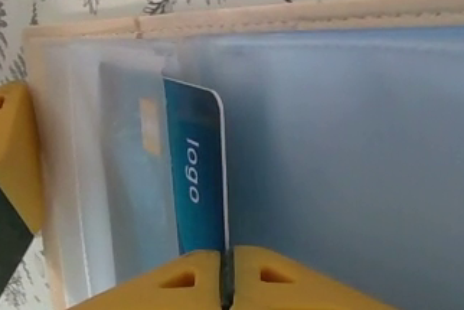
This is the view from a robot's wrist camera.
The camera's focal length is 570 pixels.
> If this image were projected onto a see-through screen, is the card holder at [411, 160] on the right or left for viewers on the projector's side?
Right
> If the image were flipped top to bottom before planning, on which side, right or left, would the card holder at [411, 160] appear?
Right
